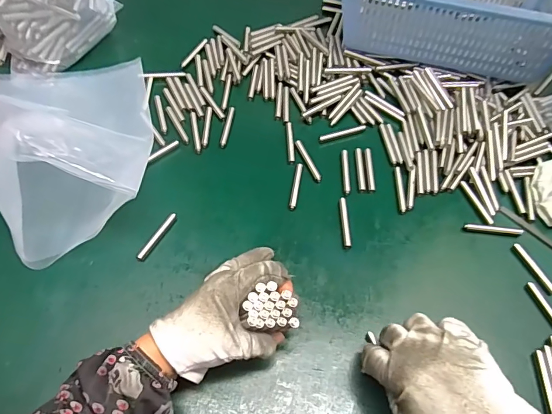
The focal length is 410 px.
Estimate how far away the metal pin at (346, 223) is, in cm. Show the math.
Edge pixels: (342, 197), (347, 249)
Real size: about 5.3 cm
Size in the image = sqrt((347 - 342)^2 + (249 - 197)^2) = 52 px
Depth = focal length * real size / size in the image = 410 * 5.3 / 52 = 41.8 cm
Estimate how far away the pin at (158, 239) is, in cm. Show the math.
Edge pixels: (176, 213), (138, 261)
Real size: about 6.0 cm
Size in the image = sqrt((176 - 138)^2 + (261 - 213)^2) = 61 px
Depth = focal length * real size / size in the image = 410 * 6.0 / 61 = 40.3 cm
